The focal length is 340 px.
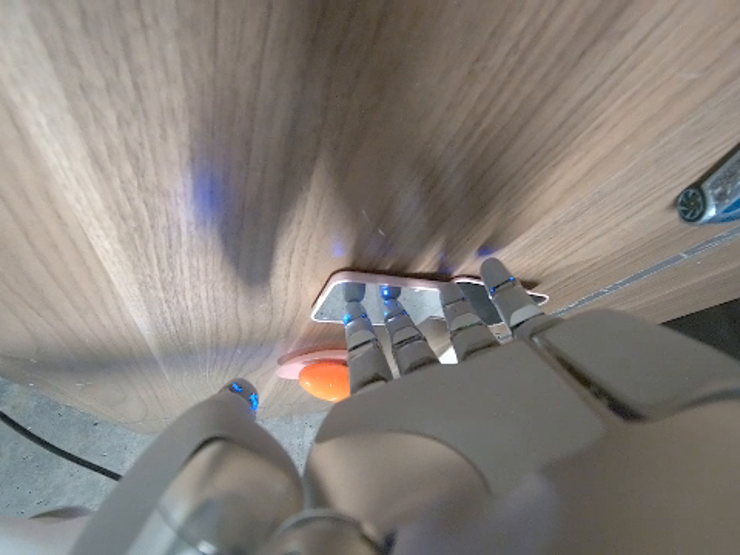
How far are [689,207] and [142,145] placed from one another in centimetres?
23.3

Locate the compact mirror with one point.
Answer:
(400, 296)

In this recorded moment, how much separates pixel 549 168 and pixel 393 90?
0.08 m

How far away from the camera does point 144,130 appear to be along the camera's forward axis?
0.10 metres

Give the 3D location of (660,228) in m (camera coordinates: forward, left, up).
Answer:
(0.202, -0.174, 0.027)

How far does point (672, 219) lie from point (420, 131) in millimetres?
178

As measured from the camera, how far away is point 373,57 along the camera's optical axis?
0.09 meters

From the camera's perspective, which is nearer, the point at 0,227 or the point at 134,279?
the point at 0,227

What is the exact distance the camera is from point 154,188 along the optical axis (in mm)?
117

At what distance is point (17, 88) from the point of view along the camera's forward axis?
0.08 meters

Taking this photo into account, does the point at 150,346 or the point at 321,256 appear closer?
the point at 321,256

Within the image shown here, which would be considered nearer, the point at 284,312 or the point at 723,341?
the point at 284,312

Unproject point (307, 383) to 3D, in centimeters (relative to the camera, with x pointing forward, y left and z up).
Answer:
(34.3, 6.2, -9.8)

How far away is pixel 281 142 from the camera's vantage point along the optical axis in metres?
0.11

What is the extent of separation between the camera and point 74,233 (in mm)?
131

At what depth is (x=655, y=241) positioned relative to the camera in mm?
218

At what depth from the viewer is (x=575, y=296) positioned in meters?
0.30
